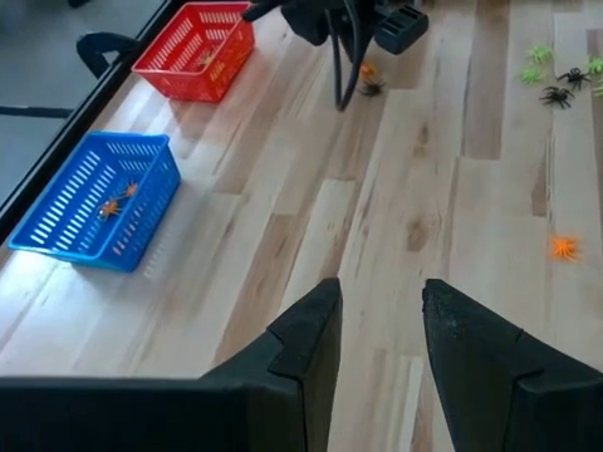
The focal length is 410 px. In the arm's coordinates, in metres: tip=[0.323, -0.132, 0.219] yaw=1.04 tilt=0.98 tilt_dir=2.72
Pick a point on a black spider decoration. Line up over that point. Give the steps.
Black spider decoration: at (373, 87)
Going straight down, the gripper lands at: (416, 436)
Gap right in the picture ≈ -0.014 m
Gap up in the picture ≈ 0.385 m
Picture right, in the arm's axes = (cos(yaw), sin(yaw)) = (cos(1.04), sin(1.04)) = (0.506, 0.862)
Picture up, in the arm's axes = (-sin(yaw), cos(yaw)) = (-0.862, 0.506)
Move = gap right × picture right + gap up × picture up = -0.014 × (0.506, 0.862) + 0.385 × (-0.862, 0.506) = (-0.339, 0.183) m
Target = tip + move = (0.323, -0.132) + (-0.339, 0.183) = (-0.016, 0.051) m
Distance to move = √((-0.339)² + 0.183²) = 0.385 m
Lined up before moving (within 0.02 m)? 0.385 ≥ 0.02, so no
